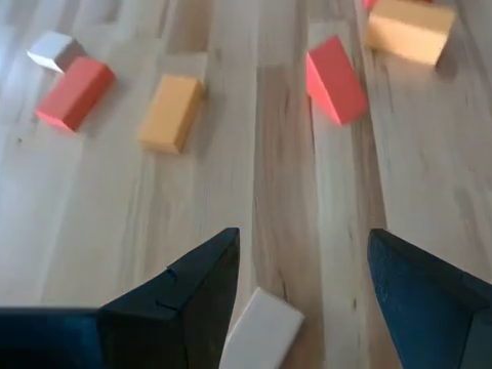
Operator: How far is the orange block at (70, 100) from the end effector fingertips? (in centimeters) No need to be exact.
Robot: 24
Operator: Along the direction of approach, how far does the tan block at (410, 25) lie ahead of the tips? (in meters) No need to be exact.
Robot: 0.18
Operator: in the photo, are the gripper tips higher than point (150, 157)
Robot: no
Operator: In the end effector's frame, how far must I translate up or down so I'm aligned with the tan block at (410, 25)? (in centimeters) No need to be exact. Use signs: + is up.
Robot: 9
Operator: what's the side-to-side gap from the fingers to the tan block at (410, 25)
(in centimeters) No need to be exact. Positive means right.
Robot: 9
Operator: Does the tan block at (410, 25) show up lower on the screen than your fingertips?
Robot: no
